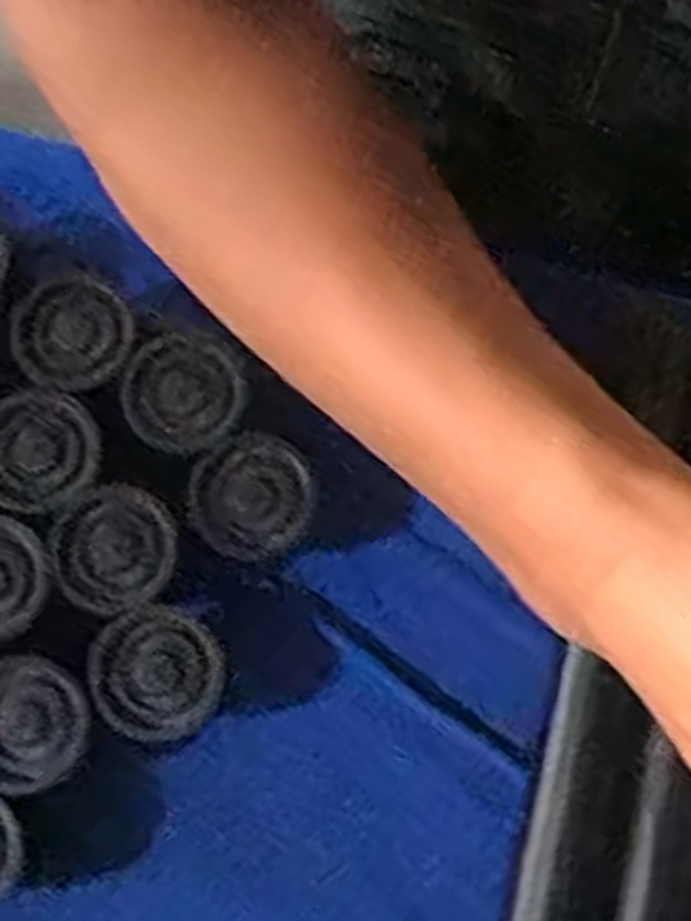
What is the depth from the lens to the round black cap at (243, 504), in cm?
31.0
